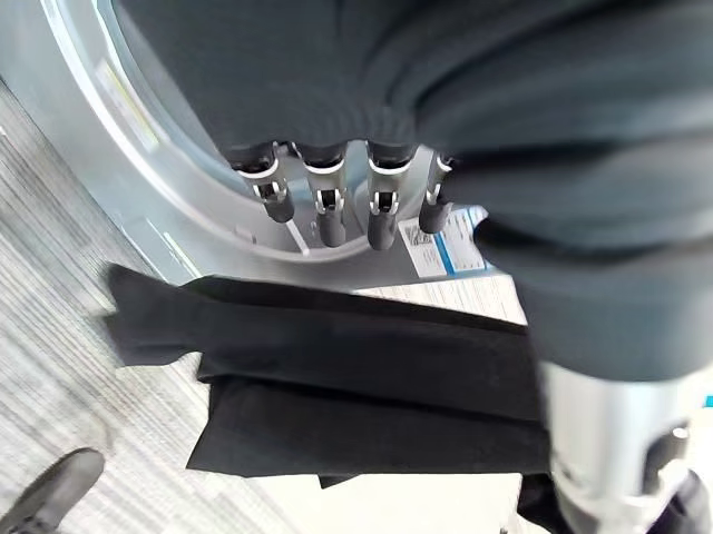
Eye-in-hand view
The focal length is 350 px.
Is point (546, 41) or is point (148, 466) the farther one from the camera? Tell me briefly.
Of point (546, 41) and point (148, 466), the more distant from the viewpoint is point (148, 466).
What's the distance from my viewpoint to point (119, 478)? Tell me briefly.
Point (119, 478) is at a depth of 556 millimeters.
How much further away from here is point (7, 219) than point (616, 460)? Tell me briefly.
Point (7, 219) is farther from the camera than point (616, 460) by 342 millimeters.
